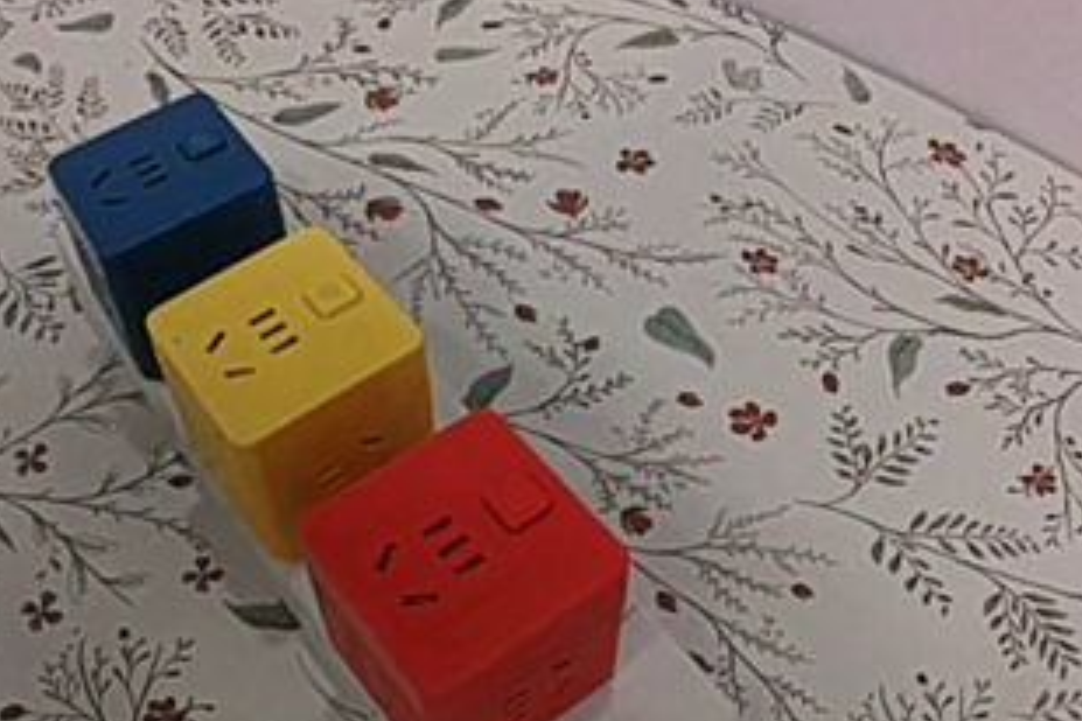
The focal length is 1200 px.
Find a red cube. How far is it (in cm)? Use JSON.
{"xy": [470, 579], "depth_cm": 27.2}
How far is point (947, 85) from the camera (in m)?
0.52
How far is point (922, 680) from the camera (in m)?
0.36
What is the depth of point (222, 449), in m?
0.31
